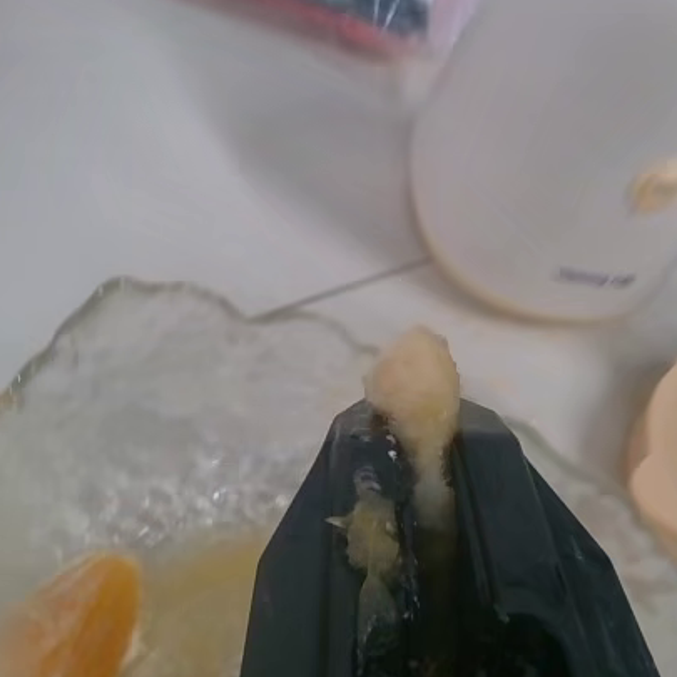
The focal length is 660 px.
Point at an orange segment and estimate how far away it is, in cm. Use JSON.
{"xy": [69, 637], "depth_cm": 16.2}
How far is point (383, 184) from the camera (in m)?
0.33
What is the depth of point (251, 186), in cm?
31.0
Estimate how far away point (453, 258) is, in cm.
28.2
